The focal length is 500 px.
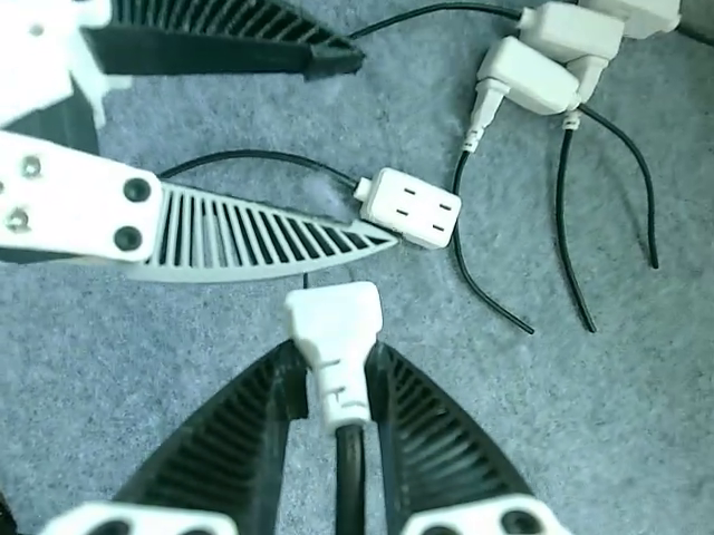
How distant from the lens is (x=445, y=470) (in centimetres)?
8.5

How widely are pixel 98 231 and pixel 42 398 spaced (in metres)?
0.184

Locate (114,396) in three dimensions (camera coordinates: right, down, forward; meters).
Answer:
(-0.132, 0.066, 0.261)

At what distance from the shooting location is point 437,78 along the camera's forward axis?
284 mm

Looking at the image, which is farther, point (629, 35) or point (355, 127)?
point (629, 35)

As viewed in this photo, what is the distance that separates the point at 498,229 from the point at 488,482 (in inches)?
9.18

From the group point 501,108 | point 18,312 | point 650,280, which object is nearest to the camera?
point 18,312

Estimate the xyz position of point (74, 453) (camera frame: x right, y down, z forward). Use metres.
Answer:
(-0.151, 0.094, 0.258)

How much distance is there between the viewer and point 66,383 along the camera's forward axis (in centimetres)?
25.6

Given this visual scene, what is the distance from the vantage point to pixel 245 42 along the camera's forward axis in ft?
0.427

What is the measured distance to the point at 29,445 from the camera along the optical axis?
253 millimetres

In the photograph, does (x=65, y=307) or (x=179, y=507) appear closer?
(x=179, y=507)

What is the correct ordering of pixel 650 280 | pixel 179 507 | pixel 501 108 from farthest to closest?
pixel 650 280, pixel 501 108, pixel 179 507

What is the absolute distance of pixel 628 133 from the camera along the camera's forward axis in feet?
1.037

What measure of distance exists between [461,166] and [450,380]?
126mm

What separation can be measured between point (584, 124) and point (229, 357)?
0.250 metres

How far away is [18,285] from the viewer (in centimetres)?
24.7

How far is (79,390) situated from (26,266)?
0.067m

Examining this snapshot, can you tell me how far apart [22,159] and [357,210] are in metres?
0.184

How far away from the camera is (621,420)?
333 millimetres

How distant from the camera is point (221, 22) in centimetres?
12.6

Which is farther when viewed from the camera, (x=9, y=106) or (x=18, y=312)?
(x=18, y=312)

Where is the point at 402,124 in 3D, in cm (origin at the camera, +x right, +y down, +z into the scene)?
(1.8, -8.1, 28.1)
